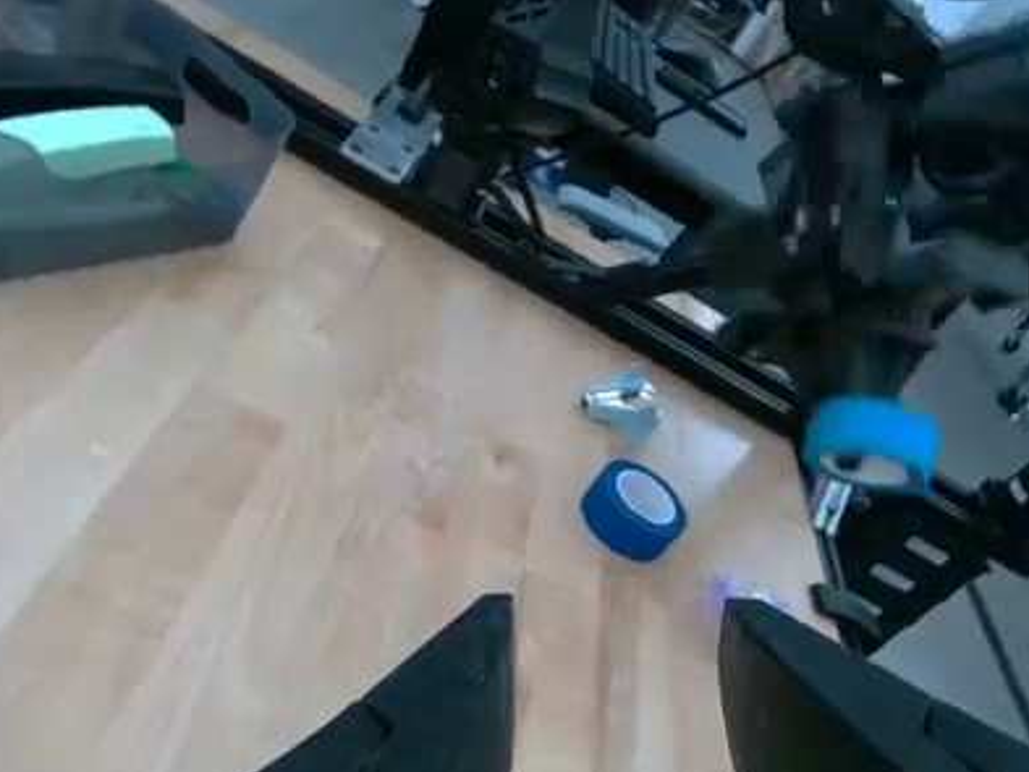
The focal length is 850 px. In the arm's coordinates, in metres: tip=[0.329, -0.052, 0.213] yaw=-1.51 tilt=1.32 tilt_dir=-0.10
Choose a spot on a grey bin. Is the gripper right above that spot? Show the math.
Grey bin: at (6, 221)
Where the gripper would land: below the picture
Offset right in the picture: about -0.183 m
Offset up in the picture: about 0.289 m
Picture right, in the arm's axes = (cos(yaw), sin(yaw)) = (cos(-1.51), sin(-1.51)) = (0.061, -0.998)
Picture up, in the arm's axes = (-sin(yaw), cos(yaw)) = (0.998, 0.061)
Move = offset right * picture right + offset up * picture up = -0.183 * (0.061, -0.998) + 0.289 * (0.998, 0.061) = (0.277, 0.200) m
Goal = tip + move = (0.329, -0.052) + (0.277, 0.200) = (0.606, 0.148) m
Distance to move = sqrt(0.277^2 + 0.200^2) = 0.342 m
Lined up (within 0.02 m)? 0.342 >= 0.02, so no
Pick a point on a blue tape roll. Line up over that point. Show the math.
Blue tape roll: at (634, 514)
Where the gripper would land: below the picture
Offset right in the picture: about 0.159 m
Offset up in the picture: about 0.302 m
Picture right, in the arm's axes = (cos(yaw), sin(yaw)) = (cos(-1.51), sin(-1.51)) = (0.061, -0.998)
Picture up, in the arm's axes = (-sin(yaw), cos(yaw)) = (0.998, 0.061)
Move = offset right * picture right + offset up * picture up = 0.159 * (0.061, -0.998) + 0.302 * (0.998, 0.061) = (0.311, -0.140) m
Goal = tip + move = (0.329, -0.052) + (0.311, -0.140) = (0.640, -0.192) m
Distance to move = sqrt(0.311^2 + (-0.140)^2) = 0.341 m
Lined up already (within 0.02 m)? 0.341 >= 0.02, so no
